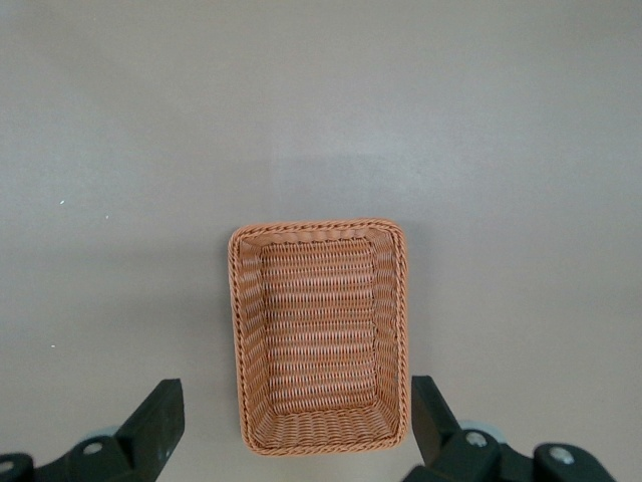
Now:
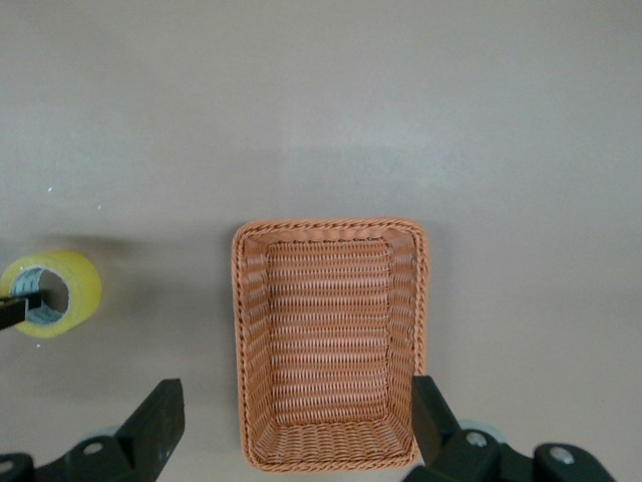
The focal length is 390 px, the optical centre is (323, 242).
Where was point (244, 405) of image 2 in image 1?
[243, 394]
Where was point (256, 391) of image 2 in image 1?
[254, 381]
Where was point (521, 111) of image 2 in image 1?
[488, 119]
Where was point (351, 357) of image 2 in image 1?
[341, 349]
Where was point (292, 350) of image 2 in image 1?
[286, 344]
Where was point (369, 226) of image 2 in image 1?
[351, 226]
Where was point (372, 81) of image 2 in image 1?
[351, 96]
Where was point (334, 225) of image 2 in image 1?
[319, 226]
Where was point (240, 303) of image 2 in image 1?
[237, 300]
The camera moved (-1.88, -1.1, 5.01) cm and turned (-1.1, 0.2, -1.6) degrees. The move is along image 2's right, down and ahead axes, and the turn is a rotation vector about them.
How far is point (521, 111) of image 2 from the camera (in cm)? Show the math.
Same point in image 1: (488, 119)
Lens distortion: small
Without the rotation = (488, 119) rotated by (1.1, -0.2, 1.6) degrees = (491, 116)
Parallax in x = 491 - 521 = -30 px
Pixels from centre = 491 - 323 = 168 px
Depth = (focal length · move right - pixels from centre · move ahead) / parallax = (390 · (-1.88) - 168 · 5.01) / (-30) = (-733.2 - 841.68) / (-30) = -1574.88 / (-30) = 52.5 cm
